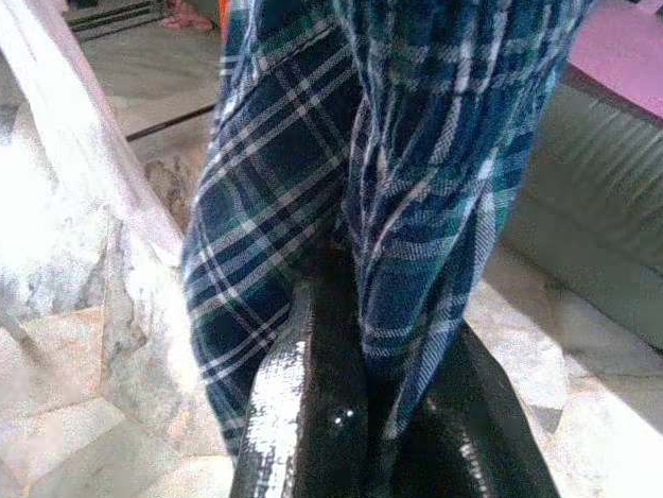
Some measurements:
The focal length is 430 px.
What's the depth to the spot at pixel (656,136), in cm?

I'd estimate 58.0 cm.

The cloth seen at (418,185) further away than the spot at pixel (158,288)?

No.

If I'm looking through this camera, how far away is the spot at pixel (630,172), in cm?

The camera is 60.0 cm from the spot at pixel (630,172).

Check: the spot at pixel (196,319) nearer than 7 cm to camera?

No.

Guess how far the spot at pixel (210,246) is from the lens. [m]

Estimated at 0.104 m.

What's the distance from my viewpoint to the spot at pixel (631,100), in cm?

59.5 cm.

